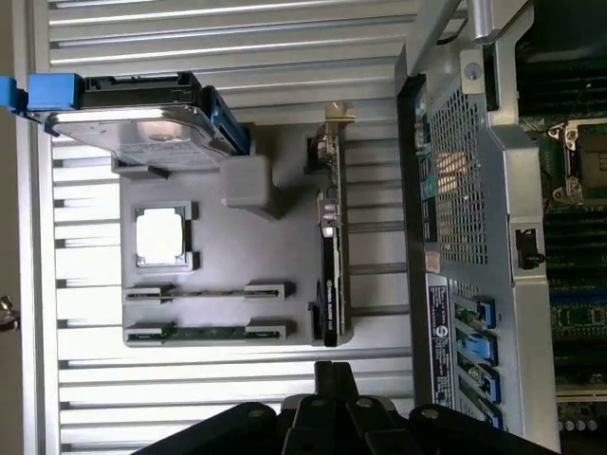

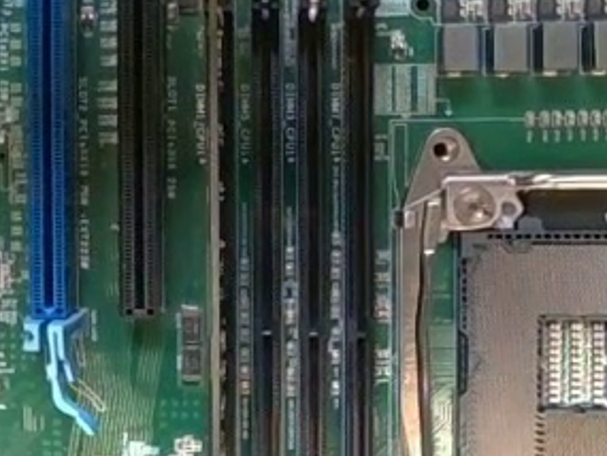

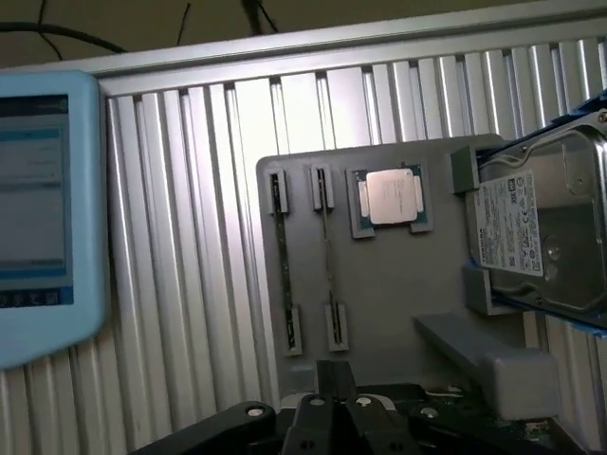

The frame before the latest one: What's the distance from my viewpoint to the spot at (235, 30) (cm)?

Around 18.6 cm.

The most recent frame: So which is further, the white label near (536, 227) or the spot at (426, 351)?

The spot at (426, 351).

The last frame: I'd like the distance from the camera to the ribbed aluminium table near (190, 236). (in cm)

Roughly 31.6 cm.

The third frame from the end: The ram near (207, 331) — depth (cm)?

I'd say 34.0 cm.

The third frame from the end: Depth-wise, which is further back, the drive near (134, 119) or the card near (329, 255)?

The card is further.

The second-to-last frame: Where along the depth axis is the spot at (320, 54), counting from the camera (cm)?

Roughly 18.6 cm from the viewpoint.

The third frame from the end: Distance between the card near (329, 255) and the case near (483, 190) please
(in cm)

11.3 cm or so.

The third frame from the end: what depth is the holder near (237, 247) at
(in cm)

It's roughly 35.2 cm from the lens.

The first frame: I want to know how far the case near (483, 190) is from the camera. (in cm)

Around 20.7 cm.

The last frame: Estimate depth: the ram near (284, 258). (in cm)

About 30.1 cm from the camera.

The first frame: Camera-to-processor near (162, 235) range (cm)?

It's 34.2 cm away.

